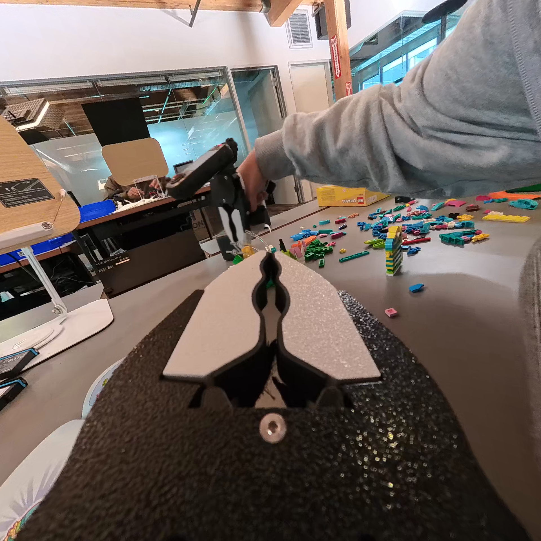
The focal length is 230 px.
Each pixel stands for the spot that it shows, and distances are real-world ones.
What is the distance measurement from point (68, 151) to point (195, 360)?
13.885 feet

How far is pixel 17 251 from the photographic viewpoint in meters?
1.369

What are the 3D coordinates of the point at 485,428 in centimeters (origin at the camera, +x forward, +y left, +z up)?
(12.7, -12.0, -8.8)

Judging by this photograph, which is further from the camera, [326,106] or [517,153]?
[326,106]

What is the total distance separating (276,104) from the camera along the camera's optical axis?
4.258m

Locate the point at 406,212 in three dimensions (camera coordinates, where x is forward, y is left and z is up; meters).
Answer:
(0.495, -0.297, 0.128)

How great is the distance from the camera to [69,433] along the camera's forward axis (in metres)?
0.180

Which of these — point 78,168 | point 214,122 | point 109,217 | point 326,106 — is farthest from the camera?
point 326,106

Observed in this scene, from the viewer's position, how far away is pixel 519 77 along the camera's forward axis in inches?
6.60

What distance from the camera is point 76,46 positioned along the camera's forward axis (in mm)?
2691

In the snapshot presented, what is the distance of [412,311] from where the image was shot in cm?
22.3

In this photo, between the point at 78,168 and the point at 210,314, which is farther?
the point at 78,168

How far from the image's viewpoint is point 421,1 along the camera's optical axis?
11.627 ft

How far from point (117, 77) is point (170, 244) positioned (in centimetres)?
383.4

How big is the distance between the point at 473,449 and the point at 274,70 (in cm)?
534.9

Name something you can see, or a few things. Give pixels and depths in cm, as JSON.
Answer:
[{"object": "striped brick tower", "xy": [393, 252], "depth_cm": 27.5}, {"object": "grey sleeve", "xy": [410, 140], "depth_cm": 26.1}, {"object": "yellow box", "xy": [348, 196], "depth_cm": 65.2}]

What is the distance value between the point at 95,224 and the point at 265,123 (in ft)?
14.197

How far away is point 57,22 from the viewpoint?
2.572 m
